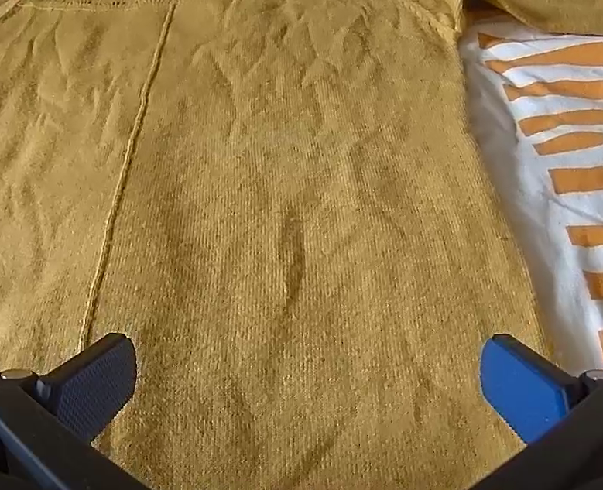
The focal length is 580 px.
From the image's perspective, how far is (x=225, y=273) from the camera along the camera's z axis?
0.247 m

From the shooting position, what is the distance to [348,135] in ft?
0.979

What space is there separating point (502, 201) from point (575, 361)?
0.089 meters

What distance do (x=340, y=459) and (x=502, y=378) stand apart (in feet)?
0.320

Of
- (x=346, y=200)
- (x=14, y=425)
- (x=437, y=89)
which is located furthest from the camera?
(x=437, y=89)

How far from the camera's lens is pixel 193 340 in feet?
0.747

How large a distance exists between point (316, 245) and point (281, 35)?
181 mm

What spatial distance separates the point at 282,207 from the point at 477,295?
98 millimetres

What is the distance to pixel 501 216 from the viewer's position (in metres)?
0.257

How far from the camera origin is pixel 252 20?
0.380 meters

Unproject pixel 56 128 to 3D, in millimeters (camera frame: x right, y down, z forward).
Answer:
(-147, -68, 319)

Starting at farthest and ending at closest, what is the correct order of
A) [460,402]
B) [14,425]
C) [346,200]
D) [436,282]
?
[346,200]
[436,282]
[460,402]
[14,425]

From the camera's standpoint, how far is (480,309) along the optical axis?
0.231 metres

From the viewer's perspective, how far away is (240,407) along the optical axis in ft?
0.696

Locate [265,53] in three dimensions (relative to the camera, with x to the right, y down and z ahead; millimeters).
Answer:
(-23, -121, 352)

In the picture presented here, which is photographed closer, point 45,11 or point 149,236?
point 149,236

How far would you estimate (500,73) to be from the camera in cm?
34.9

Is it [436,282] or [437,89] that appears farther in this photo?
[437,89]

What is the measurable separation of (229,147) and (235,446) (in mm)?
157

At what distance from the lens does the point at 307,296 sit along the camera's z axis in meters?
0.240

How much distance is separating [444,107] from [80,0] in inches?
12.41

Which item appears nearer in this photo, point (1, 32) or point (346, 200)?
point (346, 200)

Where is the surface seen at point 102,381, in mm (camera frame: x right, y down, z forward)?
(-41, 29, 113)
